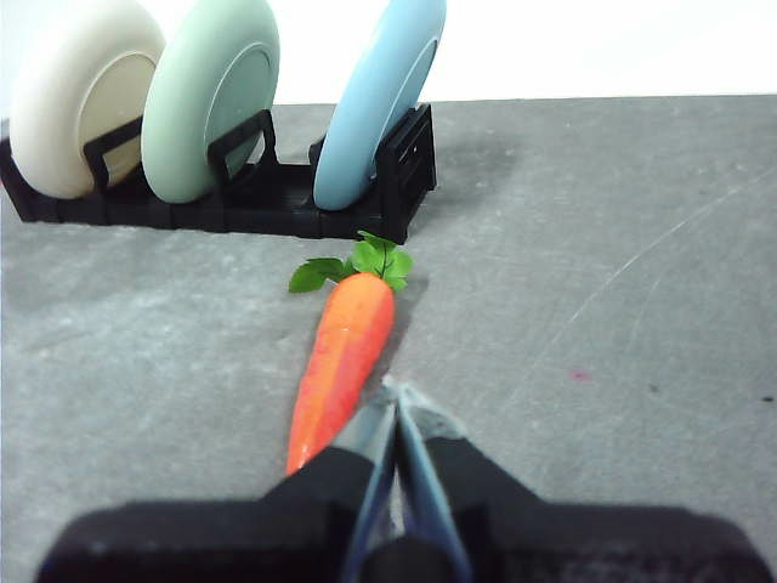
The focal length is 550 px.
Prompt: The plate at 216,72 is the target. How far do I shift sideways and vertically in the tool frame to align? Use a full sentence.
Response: To center the plate at 216,72 on the tool axis, the gripper moves 134mm left and 75mm up.

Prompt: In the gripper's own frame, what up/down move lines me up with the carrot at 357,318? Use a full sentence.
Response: The TCP, moving up or down in the gripper's frame to center on the carrot at 357,318, needs to go 54mm down.

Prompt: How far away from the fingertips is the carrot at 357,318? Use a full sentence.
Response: The straight-line distance between the gripper tips and the carrot at 357,318 is 176mm.

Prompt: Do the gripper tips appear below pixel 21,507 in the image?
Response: No.

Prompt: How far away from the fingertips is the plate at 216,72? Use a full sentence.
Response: The straight-line distance between the gripper tips and the plate at 216,72 is 359mm.

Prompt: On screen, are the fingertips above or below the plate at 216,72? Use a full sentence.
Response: The fingertips appear below the plate at 216,72 in the image.

